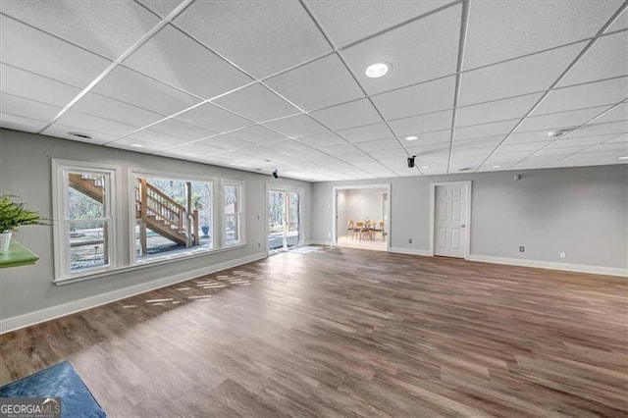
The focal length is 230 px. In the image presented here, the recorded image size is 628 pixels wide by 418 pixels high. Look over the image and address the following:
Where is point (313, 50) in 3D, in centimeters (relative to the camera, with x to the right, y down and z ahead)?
(0, -93, 136)

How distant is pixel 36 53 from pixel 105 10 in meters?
0.77

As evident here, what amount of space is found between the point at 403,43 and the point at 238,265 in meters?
5.71

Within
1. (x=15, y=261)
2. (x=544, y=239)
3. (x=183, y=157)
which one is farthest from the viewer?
(x=544, y=239)

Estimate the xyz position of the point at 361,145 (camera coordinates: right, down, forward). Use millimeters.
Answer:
(721, -958, 3498)

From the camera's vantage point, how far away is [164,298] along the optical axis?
3.79 meters

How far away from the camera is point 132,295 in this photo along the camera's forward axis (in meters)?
3.88

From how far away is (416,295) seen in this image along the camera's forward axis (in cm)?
389

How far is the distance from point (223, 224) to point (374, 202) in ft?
26.5

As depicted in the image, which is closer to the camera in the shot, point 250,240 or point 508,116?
point 508,116

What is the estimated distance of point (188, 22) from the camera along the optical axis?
115cm

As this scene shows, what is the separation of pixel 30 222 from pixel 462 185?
7.96m

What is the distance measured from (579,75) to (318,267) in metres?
5.05

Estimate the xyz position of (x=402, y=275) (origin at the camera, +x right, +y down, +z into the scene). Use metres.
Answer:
(1.94, 1.45, 5.06)

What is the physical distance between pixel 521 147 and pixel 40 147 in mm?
6890

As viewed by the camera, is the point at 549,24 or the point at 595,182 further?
the point at 595,182

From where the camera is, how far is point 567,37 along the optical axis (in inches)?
49.3

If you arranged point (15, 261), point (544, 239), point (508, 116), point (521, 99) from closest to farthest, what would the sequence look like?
point (15, 261), point (521, 99), point (508, 116), point (544, 239)

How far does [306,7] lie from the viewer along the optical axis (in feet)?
3.48

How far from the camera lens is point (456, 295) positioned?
390 cm

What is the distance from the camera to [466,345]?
8.25 ft

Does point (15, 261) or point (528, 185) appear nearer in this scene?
point (15, 261)

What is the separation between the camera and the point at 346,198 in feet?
39.5
